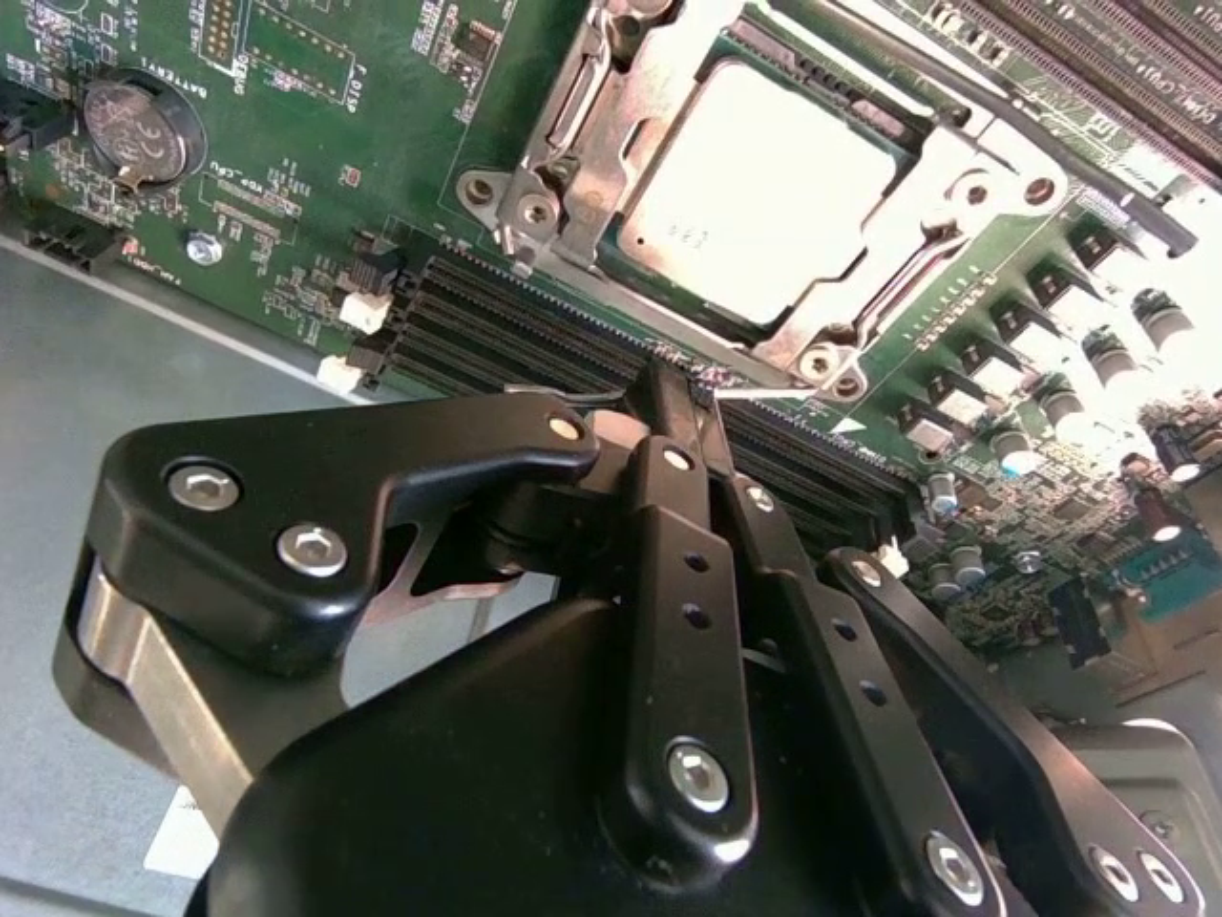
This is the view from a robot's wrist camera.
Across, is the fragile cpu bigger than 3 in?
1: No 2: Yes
1
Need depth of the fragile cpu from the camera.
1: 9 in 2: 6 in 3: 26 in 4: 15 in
2
